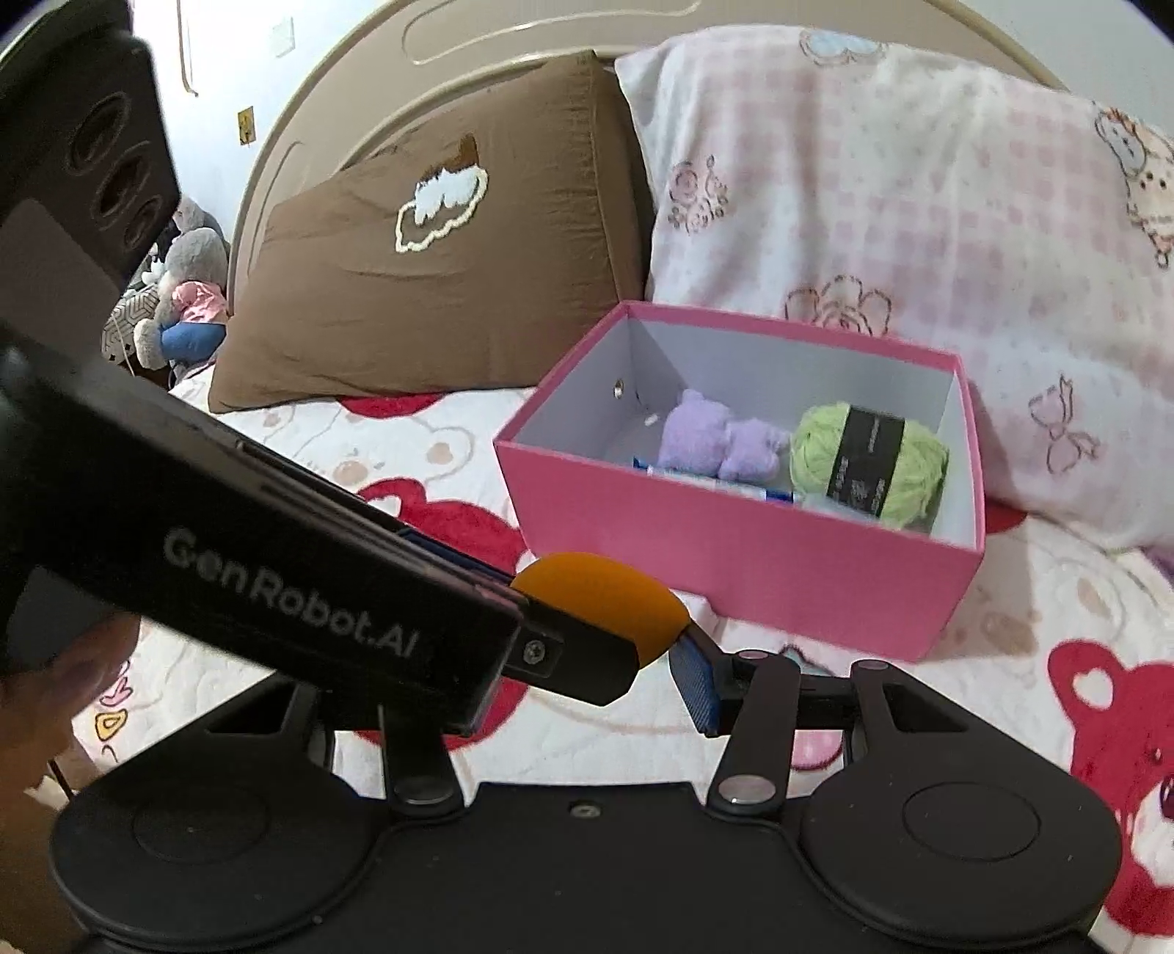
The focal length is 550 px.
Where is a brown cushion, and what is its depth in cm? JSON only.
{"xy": [340, 310], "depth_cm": 58.3}
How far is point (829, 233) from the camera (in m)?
0.378
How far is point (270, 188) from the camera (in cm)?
76.4
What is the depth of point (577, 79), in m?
0.428
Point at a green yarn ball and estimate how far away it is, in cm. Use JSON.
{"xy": [923, 455], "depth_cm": 32.3}
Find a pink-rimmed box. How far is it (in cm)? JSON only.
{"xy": [878, 591], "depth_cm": 26.1}
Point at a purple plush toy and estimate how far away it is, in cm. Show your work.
Pixel: (703, 439)
Edge pixels: (664, 424), (779, 464)
Apparent span = √((779 - 664)² + (464 - 424)²) = 122 px
Real span ≈ 9.7 cm
Distance from the camera = focal length × real span / apparent span = 550 × 9.7 / 122 = 43.7 cm
